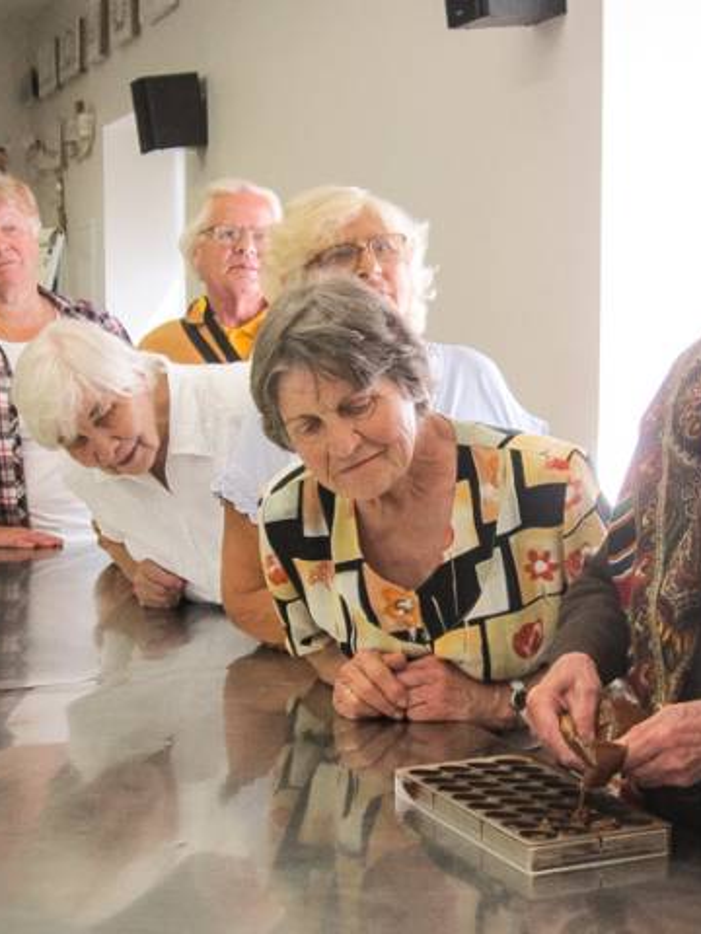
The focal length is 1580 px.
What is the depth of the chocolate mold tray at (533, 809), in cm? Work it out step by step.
Opposite edges: (395, 774), (668, 854)
Physical size ≈ 27.9 cm
Size in the image = √((668 − 395)² + (854 − 774)²) = 284 px
Depth = focal length × physical size ÷ size in the image = 1580 × 27.9 ÷ 284 = 155.2 cm
